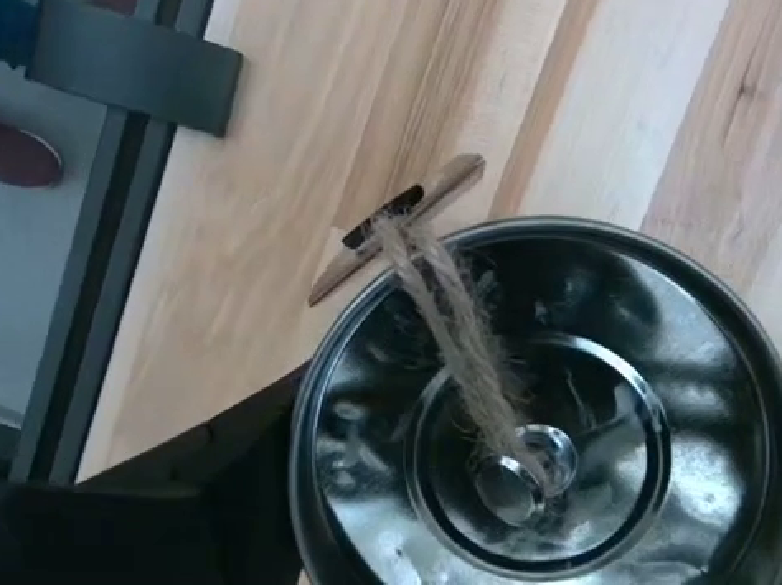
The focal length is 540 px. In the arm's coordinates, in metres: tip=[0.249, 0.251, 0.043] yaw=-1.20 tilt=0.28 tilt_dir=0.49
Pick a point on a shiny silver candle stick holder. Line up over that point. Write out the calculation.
Shiny silver candle stick holder: at (545, 411)
Where the gripper would land: (523, 382)
Error right in the image ≈ 0.001 m
Error up in the image ≈ 0.004 m
Image right, in the arm's axes = (cos(yaw), sin(yaw)) = (cos(-1.20), sin(-1.20)) = (0.362, -0.932)
Image up, in the arm's axes = (-sin(yaw), cos(yaw)) = (0.932, 0.362)
Move = error right × image right + error up × image up = 0.001 × (0.362, -0.932) + 0.004 × (0.932, 0.362) = (0.004, 0.001) m
New position = tip + move = (0.249, 0.251) + (0.004, 0.001) = (0.253, 0.252) m
Length of the move = √(0.004² + 0.001²) = 0.004 m
Lined up already (within 0.02 m)? 0.004 < 0.02, so yes
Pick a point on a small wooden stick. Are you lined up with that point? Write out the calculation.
Small wooden stick: at (452, 180)
Where the gripper would land: (523, 382)
Error right in the image ≈ -0.019 m
Error up in the image ≈ 0.047 m
Image right, in the arm's axes = (cos(yaw), sin(yaw)) = (cos(-1.20), sin(-1.20)) = (0.362, -0.932)
Image up, in the arm's axes = (-sin(yaw), cos(yaw)) = (0.932, 0.362)
Move = error right × image right + error up × image up = -0.019 × (0.362, -0.932) + 0.047 × (0.932, 0.362) = (0.037, 0.035) m
New position = tip + move = (0.249, 0.251) + (0.037, 0.035) = (0.286, 0.286) m
Length of the move = √(0.037² + 0.035²) = 0.051 m
Lined up (within 0.02 m)? 0.051 ≥ 0.02, so no
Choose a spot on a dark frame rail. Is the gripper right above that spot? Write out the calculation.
Dark frame rail: at (104, 256)
Where the gripper would land: (523, 382)
Error right in the image ≈ -0.129 m
Error up in the image ≈ 0.024 m
Image right, in the arm's axes = (cos(yaw), sin(yaw)) = (cos(-1.20), sin(-1.20)) = (0.362, -0.932)
Image up, in the arm's axes = (-sin(yaw), cos(yaw)) = (0.932, 0.362)
Move = error right × image right + error up × image up = -0.129 × (0.362, -0.932) + 0.024 × (0.932, 0.362) = (-0.024, 0.129) m
New position = tip + move = (0.249, 0.251) + (-0.024, 0.129) = (0.225, 0.380) m
Length of the move = √((-0.024)² + 0.129²) = 0.131 m
Lined up (within 0.02 m)? 0.131 ≥ 0.02, so no
